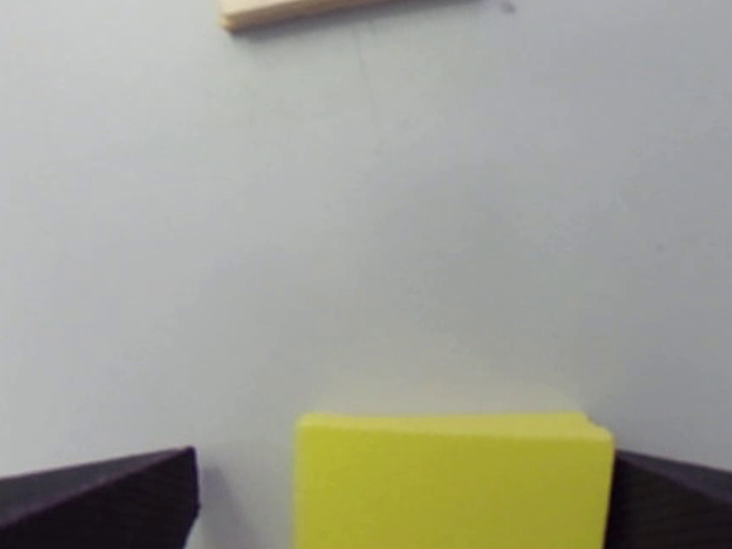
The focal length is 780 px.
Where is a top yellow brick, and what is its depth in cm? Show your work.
Position in the image: (454, 507)
Opposite edges: (293, 499), (609, 499)
Apparent span = 609 − 293 = 316 px
True span ≈ 4.2 cm
Depth = focal length × true span / apparent span = 780 × 4.2 / 316 = 10.4 cm
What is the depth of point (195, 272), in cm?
11.6
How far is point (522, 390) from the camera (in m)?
0.113
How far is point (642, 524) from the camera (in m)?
0.096
